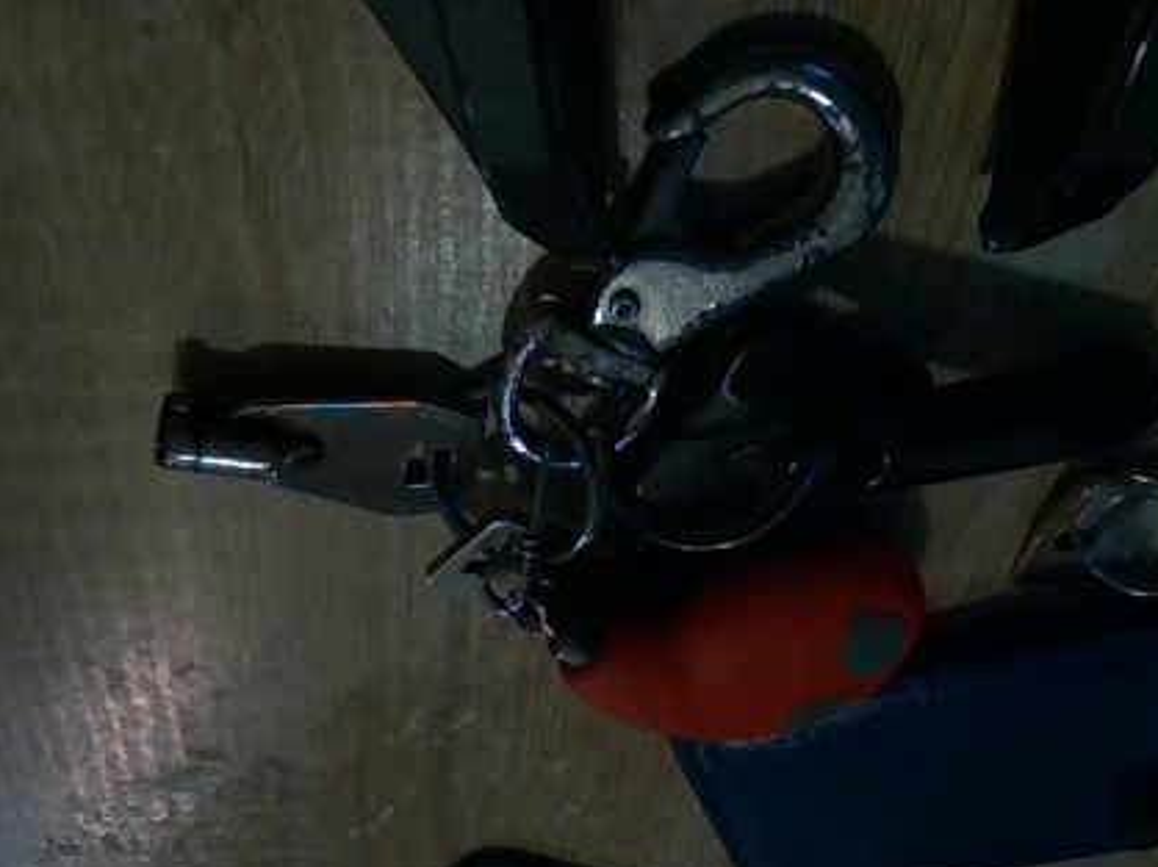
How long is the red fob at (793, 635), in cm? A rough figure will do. 4
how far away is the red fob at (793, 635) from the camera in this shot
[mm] 142
